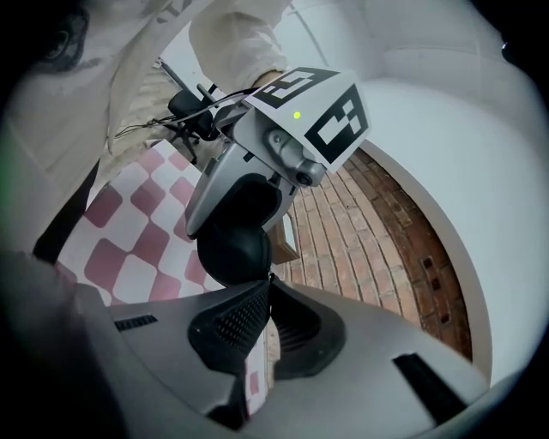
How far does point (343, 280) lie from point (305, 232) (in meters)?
0.259

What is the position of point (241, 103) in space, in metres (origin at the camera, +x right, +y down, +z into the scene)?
(-0.036, -0.124, 0.110)

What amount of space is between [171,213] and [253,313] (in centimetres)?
35.5

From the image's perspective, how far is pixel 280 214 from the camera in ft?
0.572

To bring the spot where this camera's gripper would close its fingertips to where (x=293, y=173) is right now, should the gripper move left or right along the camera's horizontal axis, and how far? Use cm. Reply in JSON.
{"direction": "right", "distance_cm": 2.7}

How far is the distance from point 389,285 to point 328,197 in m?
0.465

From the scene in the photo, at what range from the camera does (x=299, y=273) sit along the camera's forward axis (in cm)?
48.5

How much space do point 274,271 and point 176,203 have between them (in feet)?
1.226

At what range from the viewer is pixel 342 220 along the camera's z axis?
0.519 m

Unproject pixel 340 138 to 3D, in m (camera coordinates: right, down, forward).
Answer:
(0.064, -0.078, 0.107)

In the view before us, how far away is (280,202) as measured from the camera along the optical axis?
0.158 metres

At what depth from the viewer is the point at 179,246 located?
285mm

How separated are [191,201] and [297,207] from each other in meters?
0.609

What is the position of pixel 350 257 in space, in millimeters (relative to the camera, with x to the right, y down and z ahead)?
(272, 143, 423)

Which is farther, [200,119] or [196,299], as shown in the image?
[200,119]

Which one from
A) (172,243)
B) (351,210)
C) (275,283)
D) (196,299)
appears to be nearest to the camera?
(196,299)

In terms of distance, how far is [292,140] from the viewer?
113 mm

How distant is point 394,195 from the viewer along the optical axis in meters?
0.444

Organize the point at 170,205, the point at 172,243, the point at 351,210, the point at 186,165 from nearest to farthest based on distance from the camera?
the point at 172,243
the point at 170,205
the point at 186,165
the point at 351,210

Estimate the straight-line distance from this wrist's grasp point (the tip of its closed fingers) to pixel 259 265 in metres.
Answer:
0.016

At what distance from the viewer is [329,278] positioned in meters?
0.420

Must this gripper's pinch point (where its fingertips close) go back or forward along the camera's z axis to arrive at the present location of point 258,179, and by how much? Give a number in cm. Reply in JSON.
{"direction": "forward", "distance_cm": 2.5}

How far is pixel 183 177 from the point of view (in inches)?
14.01

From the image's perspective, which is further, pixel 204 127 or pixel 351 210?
pixel 204 127

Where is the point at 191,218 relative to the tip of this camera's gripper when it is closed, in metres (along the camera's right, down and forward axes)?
(-0.076, -0.053, 0.010)

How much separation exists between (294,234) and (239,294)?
55.4 cm

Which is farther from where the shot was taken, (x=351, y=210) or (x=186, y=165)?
(x=351, y=210)
